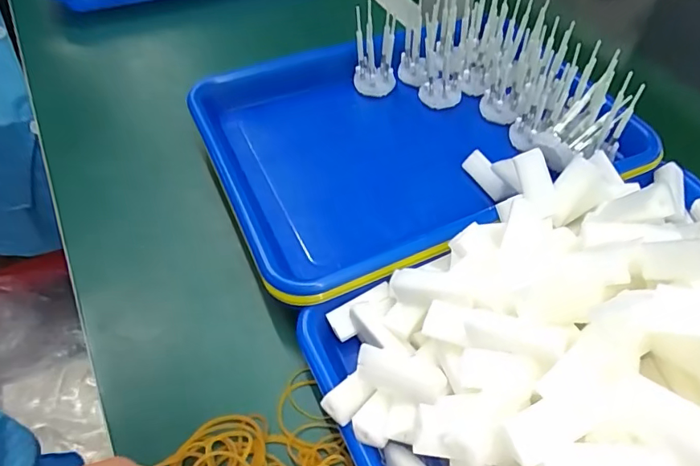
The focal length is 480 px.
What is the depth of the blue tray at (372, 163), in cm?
40.2
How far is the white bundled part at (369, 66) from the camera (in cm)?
42.9
